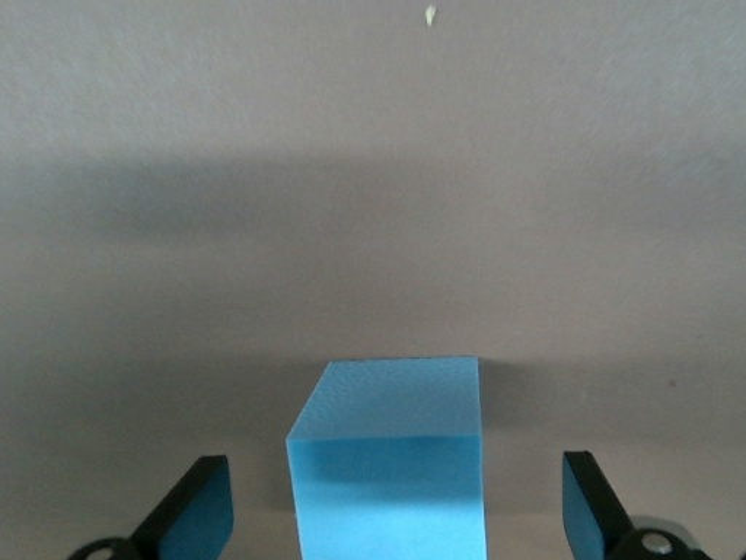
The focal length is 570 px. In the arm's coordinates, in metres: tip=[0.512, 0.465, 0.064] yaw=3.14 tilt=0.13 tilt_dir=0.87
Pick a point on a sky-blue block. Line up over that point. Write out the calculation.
Sky-blue block: pixel (391, 484)
Where the gripper would land: (397, 464)
Gap right in the image ≈ -0.002 m
Gap up in the image ≈ -0.006 m
Image right, in the arm's axes = (cos(yaw), sin(yaw)) = (cos(3.14), sin(3.14)) = (-1.000, 0.002)
Image up, in the arm's axes = (-sin(yaw), cos(yaw)) = (-0.002, -1.000)
Move = gap right · image right + gap up · image up = -0.002 · (-1.000, 0.002) + (-0.006) · (-0.002, -1.000) = (0.002, 0.006) m
Target = tip + move = (0.512, 0.465) + (0.002, 0.006) = (0.514, 0.471) m
Length of the move = √(0.002² + 0.006²) = 0.006 m
Lined up to begin with (within 0.02 m)? 0.006 < 0.02, so yes
